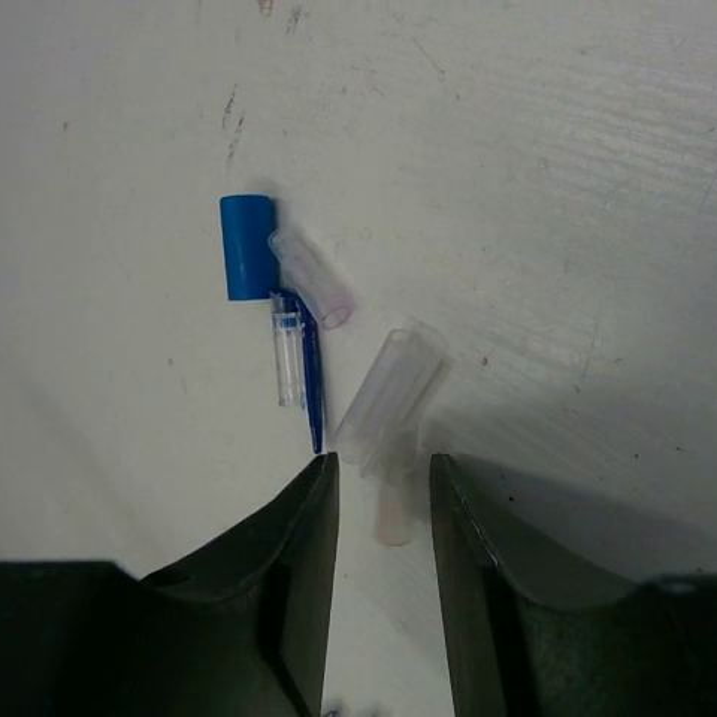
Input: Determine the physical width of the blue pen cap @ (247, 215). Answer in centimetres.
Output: Looks like 1.3 centimetres.
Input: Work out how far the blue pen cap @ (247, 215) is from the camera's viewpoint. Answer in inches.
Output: Its depth is about 6.7 inches.
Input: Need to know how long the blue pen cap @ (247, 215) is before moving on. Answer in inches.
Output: It's 1.2 inches long.
